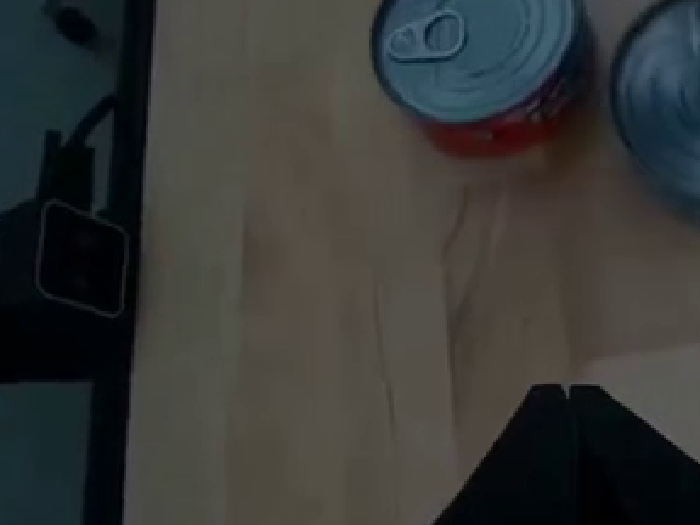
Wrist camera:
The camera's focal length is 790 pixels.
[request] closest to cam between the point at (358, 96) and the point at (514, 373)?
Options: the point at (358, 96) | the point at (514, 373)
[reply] the point at (514, 373)
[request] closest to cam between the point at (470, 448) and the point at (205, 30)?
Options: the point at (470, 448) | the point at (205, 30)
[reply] the point at (470, 448)
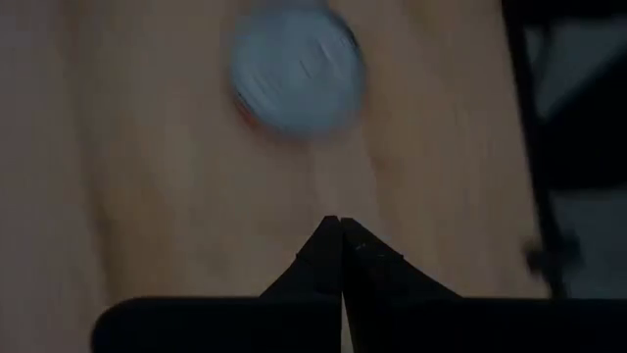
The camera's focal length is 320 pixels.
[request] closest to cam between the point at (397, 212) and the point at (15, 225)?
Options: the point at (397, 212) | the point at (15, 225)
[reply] the point at (15, 225)
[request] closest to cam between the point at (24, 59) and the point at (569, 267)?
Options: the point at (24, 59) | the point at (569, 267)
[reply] the point at (24, 59)
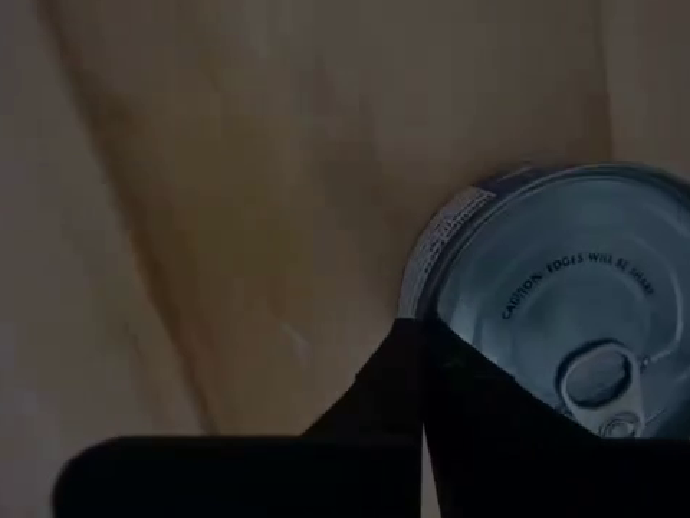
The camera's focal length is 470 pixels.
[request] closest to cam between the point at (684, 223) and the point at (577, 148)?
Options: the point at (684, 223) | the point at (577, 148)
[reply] the point at (684, 223)
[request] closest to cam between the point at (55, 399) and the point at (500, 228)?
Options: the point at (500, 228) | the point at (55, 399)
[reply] the point at (500, 228)
